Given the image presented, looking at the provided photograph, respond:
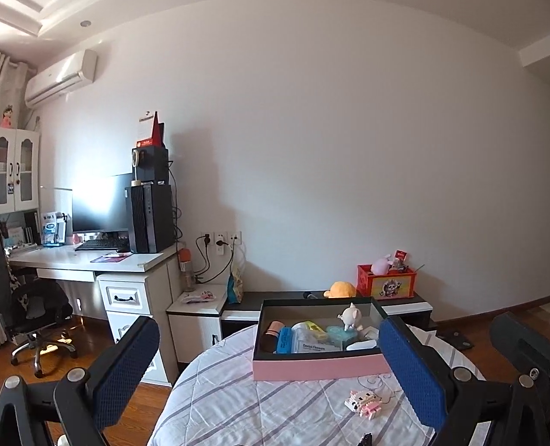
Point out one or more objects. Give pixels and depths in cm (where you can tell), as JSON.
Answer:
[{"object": "office chair", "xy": [32, 302]}, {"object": "pink brick toy", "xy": [364, 401], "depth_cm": 30.7}, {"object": "striped cloth", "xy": [273, 432], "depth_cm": 27.9}, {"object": "computer tower", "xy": [150, 223], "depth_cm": 128.1}, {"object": "red box", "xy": [387, 283], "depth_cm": 141.2}, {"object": "white figurine", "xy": [349, 315], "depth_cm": 49.9}]

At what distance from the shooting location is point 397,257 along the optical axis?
62.67 inches

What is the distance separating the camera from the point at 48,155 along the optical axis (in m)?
1.603

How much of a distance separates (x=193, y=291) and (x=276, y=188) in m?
0.797

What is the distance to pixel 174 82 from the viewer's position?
1.543m

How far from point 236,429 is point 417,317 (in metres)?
1.328

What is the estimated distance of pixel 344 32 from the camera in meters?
1.487

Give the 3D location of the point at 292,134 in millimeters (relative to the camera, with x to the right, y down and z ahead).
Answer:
(107, -542, 1563)

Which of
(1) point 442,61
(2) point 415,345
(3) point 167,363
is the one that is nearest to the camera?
(2) point 415,345

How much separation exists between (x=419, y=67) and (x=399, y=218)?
115.9cm

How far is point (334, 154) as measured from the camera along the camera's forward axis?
1.570 metres

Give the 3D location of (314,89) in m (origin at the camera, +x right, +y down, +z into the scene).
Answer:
(0.256, -0.858, 1.538)

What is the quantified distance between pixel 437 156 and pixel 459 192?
12.19 inches

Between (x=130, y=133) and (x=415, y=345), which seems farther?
(x=130, y=133)

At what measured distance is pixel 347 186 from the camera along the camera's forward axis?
1584mm

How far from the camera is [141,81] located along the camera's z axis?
154.3 centimetres

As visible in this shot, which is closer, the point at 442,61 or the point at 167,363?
the point at 167,363

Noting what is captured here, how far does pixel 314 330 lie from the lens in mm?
502
